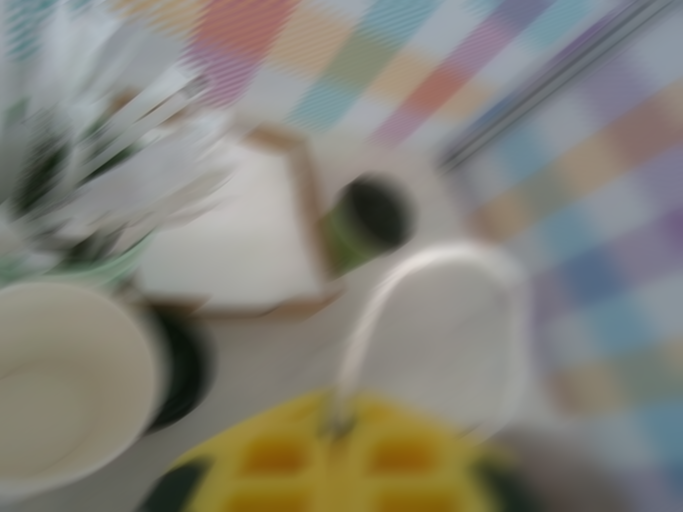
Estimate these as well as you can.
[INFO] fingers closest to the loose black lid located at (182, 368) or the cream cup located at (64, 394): the cream cup
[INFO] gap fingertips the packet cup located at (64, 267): 171 millimeters
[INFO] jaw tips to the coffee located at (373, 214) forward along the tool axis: 333 millimeters
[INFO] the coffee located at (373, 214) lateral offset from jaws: right by 39 millimeters
